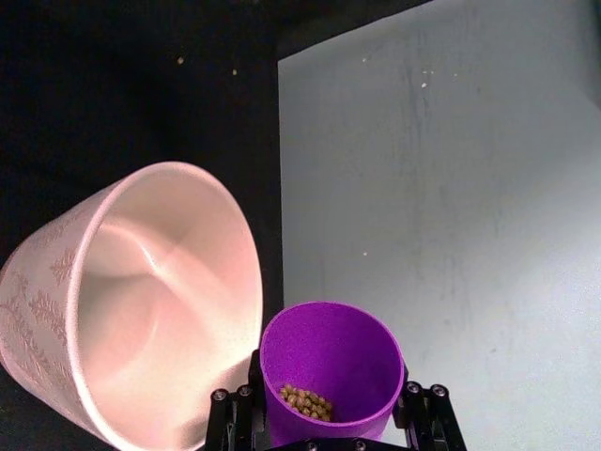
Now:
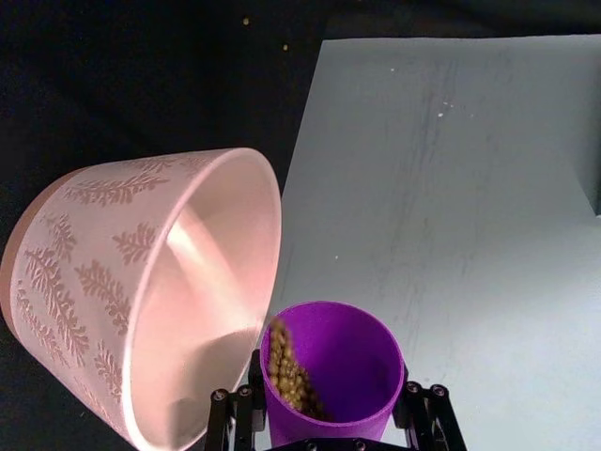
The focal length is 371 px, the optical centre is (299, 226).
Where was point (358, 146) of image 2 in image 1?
[353, 141]
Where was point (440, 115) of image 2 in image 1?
[424, 85]
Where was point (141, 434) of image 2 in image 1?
[119, 434]
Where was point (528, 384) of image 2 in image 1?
out of view
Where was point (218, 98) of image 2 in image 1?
[174, 135]
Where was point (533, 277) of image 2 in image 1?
[573, 213]
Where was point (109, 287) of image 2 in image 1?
[50, 308]
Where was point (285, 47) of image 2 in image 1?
[235, 72]
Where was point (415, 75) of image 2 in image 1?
[387, 57]
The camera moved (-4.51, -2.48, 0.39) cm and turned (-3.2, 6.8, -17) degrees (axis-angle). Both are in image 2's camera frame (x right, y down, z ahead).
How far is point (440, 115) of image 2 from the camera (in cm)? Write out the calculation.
Same point in image 1: (424, 85)
Lens distortion: small
With the camera's turn undone = (424, 85) rotated by (3.2, -6.8, 17) degrees = (417, 103)
Disparity in x = 417 - 440 = -23 px
Pixels from centre = 417 - 299 = 118 px
Depth = (focal length * move right - pixels from centre * move ahead) / disparity = (371 * (-4.51) - 118 * 0.39) / (-23) = (-1673.21 - 46.02) / (-23) = -1719.23 / (-23) = 74.7 cm
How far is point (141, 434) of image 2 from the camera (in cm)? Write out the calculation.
Same point in image 1: (119, 434)
Lens distortion: small
With the camera's turn undone = (119, 434) rotated by (3.2, -6.8, 17) degrees = (13, 352)
Disparity in x = 13 - 141 = -128 px
Pixels from centre = 13 - 299 = -286 px
Depth = (focal length * move right - pixels from centre * move ahead) / disparity = (371 * (-4.51) - (-286) * 0.39) / (-128) = (-1673.21 - (-111.54)) / (-128) = -1561.67 / (-128) = 12.2 cm
